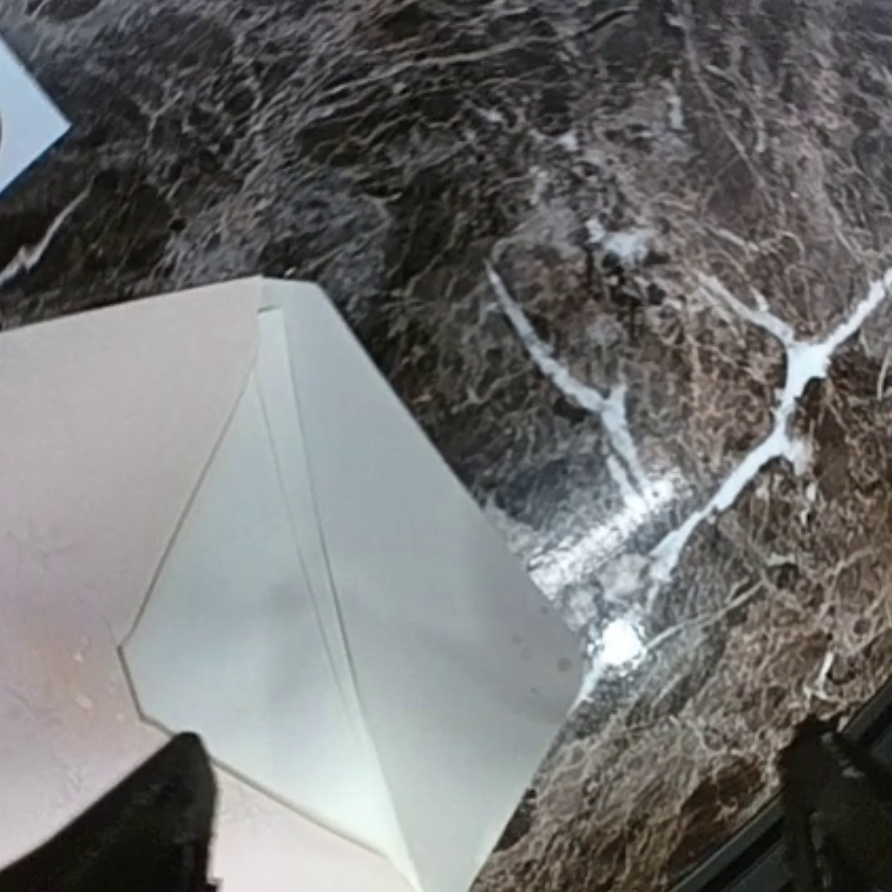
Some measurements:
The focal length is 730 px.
**If the wrist camera were remounted upside down, on which side of the gripper would the envelope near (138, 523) show up in its photos, left or right?
(A) left (B) right**
(B) right

**If this image were displayed mirrored, would the envelope show up on the right or left half?
(A) left (B) right**
(B) right

